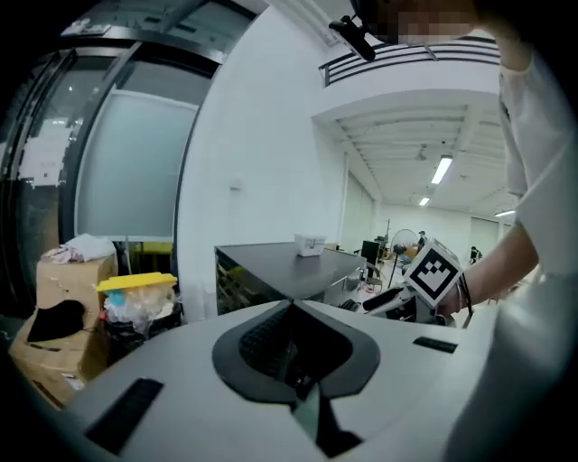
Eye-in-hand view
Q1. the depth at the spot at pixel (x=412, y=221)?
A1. That's 402.8 centimeters.

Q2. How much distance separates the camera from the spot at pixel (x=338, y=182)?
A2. Approximately 220.1 centimeters.

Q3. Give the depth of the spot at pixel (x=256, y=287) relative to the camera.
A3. Somewhere near 33.4 centimeters.

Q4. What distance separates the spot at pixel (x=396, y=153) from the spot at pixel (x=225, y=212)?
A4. approx 320.7 centimeters

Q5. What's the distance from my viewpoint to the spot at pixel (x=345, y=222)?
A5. The depth is 295.4 centimeters.

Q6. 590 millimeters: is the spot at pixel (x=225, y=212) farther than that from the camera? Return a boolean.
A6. true

